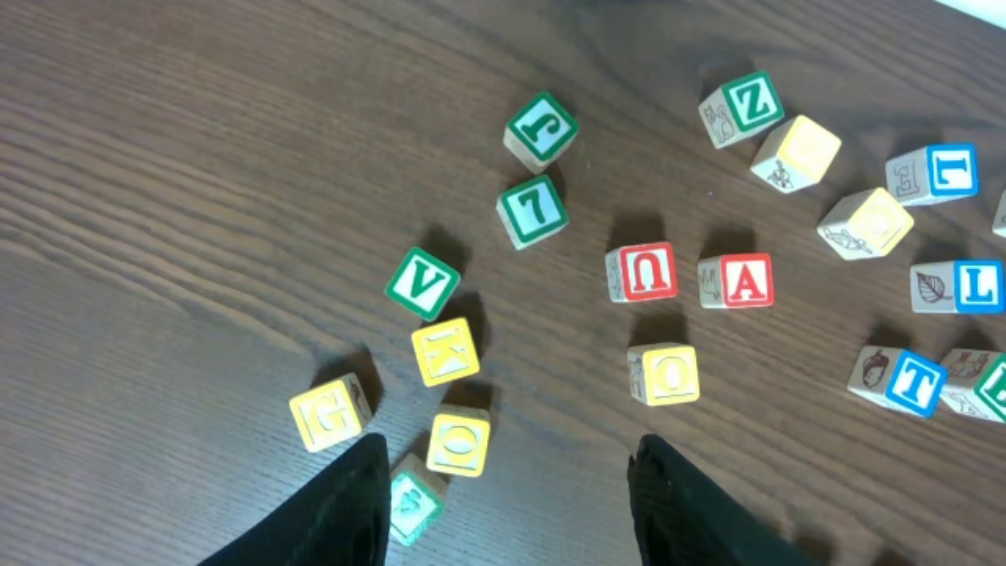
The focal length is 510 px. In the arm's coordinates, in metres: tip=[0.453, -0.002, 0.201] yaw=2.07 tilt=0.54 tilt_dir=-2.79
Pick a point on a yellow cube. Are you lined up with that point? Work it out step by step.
Yellow cube: at (442, 340)
Spot straight below the gripper: (473, 372)
Error right in the picture ≈ -0.016 m
Error up in the picture ≈ 0.017 m
Picture right, in the arm's axes = (cos(yaw), sin(yaw)) = (cos(2.07), sin(2.07)) = (-0.479, 0.878)
Picture up, in the arm's axes = (-sin(yaw), cos(yaw)) = (-0.878, -0.479)
Move = error right · picture right + error up · picture up = -0.016 · (-0.479, 0.878) + 0.017 · (-0.878, -0.479) = (-0.007, -0.022) m
Target = tip + move = (0.453, -0.002) + (-0.007, -0.022) = (0.446, -0.024) m
Distance to move = √((-0.007)² + (-0.022)²) = 0.023 m
Lined up (within 0.02 m)? 0.023 ≥ 0.02, so no
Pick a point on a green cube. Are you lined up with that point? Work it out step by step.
Green cube: at (425, 282)
Spot straight below the gripper: (473, 372)
Error right in the picture ≈ -0.027 m
Error up in the picture ≈ 0.047 m
Picture right, in the arm's axes = (cos(yaw), sin(yaw)) = (cos(2.07), sin(2.07)) = (-0.479, 0.878)
Picture up, in the arm's axes = (-sin(yaw), cos(yaw)) = (-0.878, -0.479)
Move = error right · picture right + error up · picture up = -0.027 · (-0.479, 0.878) + 0.047 · (-0.878, -0.479) = (-0.028, -0.046) m
Target = tip + move = (0.453, -0.002) + (-0.028, -0.046) = (0.425, -0.048) m
Distance to move = √((-0.028)² + (-0.046)²) = 0.054 m
Lined up (within 0.02 m)? 0.054 ≥ 0.02, so no
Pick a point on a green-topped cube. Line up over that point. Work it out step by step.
Green-topped cube: at (528, 205)
Spot straight below the gripper: (473, 372)
Error right in the picture ≈ 0.028 m
Error up in the picture ≈ 0.089 m
Picture right, in the arm's axes = (cos(yaw), sin(yaw)) = (cos(2.07), sin(2.07)) = (-0.479, 0.878)
Picture up, in the arm's axes = (-sin(yaw), cos(yaw)) = (-0.878, -0.479)
Move = error right · picture right + error up · picture up = 0.028 · (-0.479, 0.878) + 0.089 · (-0.878, -0.479) = (-0.092, -0.018) m
Target = tip + move = (0.453, -0.002) + (-0.092, -0.018) = (0.361, -0.020) m
Distance to move = √((-0.092)² + (-0.018)²) = 0.094 m
Lined up to begin with (within 0.02 m)? 0.094 ≥ 0.02, so no
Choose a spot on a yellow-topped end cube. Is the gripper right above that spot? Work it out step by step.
Yellow-topped end cube: at (662, 362)
Spot straight below the gripper: (473, 372)
Error right in the picture ≈ 0.102 m
Error up in the picture ≈ 0.006 m
Picture right, in the arm's axes = (cos(yaw), sin(yaw)) = (cos(2.07), sin(2.07)) = (-0.479, 0.878)
Picture up, in the arm's axes = (-sin(yaw), cos(yaw)) = (-0.878, -0.479)
Move = error right · picture right + error up · picture up = 0.102 · (-0.479, 0.878) + 0.006 · (-0.878, -0.479) = (-0.054, 0.087) m
Target = tip + move = (0.453, -0.002) + (-0.054, 0.087) = (0.399, 0.085) m
Distance to move = √((-0.054)² + 0.087²) = 0.102 m
Lined up (within 0.02 m)? 0.102 ≥ 0.02, so no
